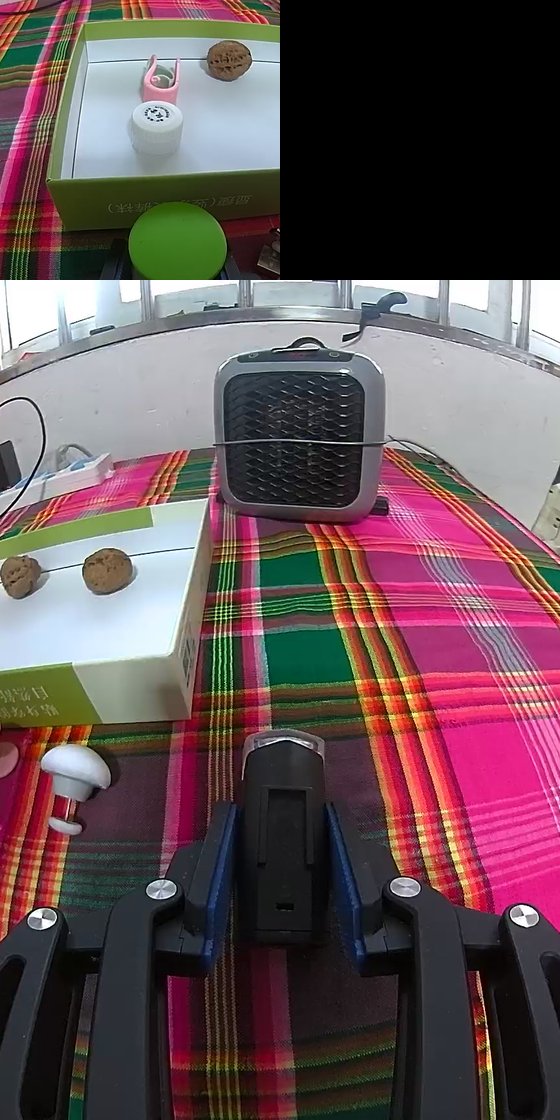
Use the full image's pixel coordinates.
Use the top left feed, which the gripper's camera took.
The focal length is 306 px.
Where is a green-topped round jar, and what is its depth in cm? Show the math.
Pixel: (177, 252)
Endpoints: (132, 261), (226, 247)
Size in pixels = √((226 − 132)² + (261 − 247)²) = 95 px
Actual size ≈ 3.2 cm
Depth = focal length × actual size / size in pixels = 306 × 3.2 / 95 = 10.3 cm
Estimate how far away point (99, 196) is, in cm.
11.2
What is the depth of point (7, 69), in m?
0.21
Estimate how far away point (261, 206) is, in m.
0.13
